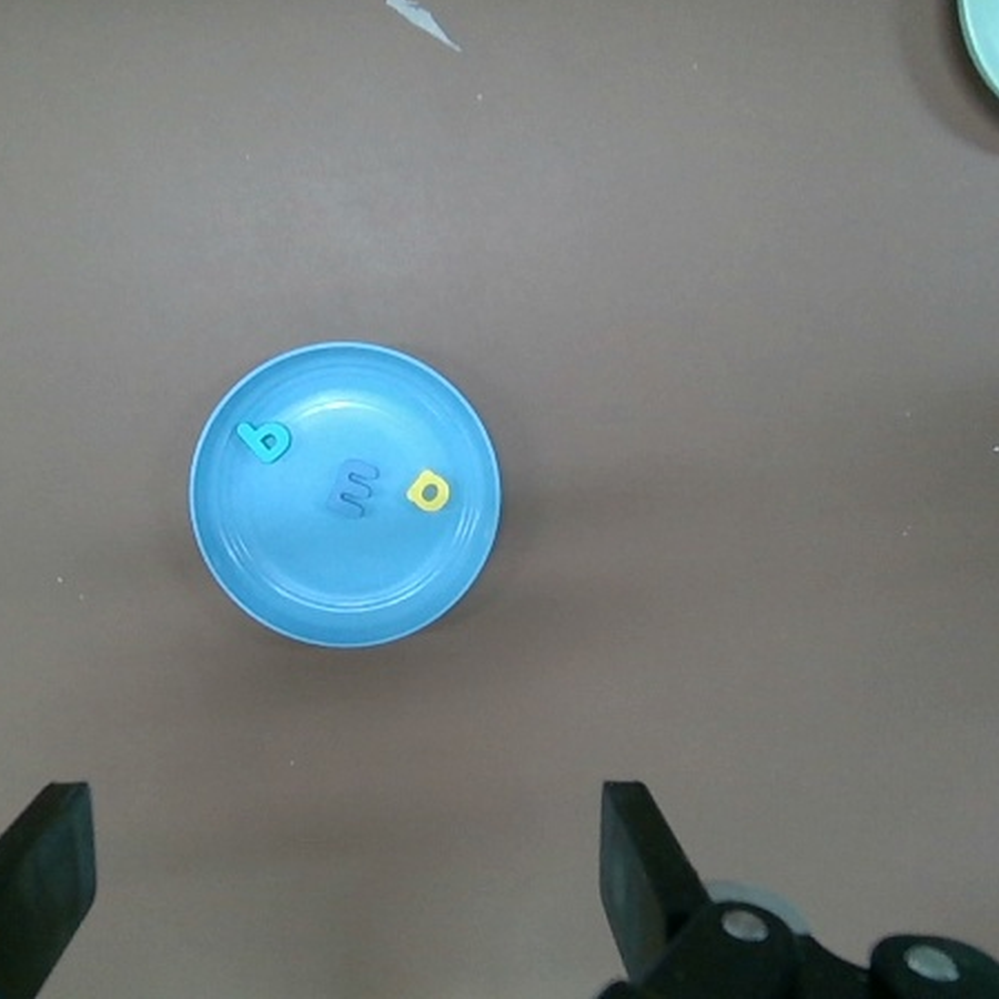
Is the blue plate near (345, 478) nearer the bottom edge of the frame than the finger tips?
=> No
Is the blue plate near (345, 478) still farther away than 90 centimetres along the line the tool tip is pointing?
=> No
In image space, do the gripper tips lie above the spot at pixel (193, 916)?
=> Yes
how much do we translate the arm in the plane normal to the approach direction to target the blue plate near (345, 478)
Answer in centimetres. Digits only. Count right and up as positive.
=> [-2.9, +2.5]
